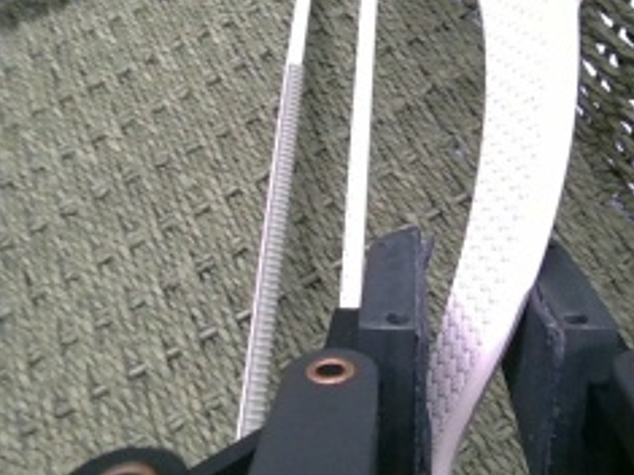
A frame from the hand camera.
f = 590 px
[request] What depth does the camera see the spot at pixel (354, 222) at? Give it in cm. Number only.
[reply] 20
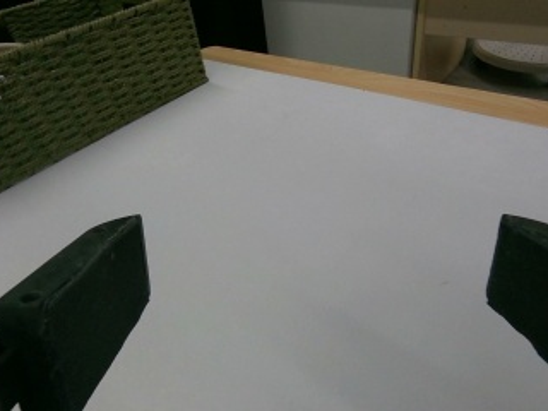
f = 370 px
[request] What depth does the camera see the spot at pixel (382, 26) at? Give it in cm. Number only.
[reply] 142
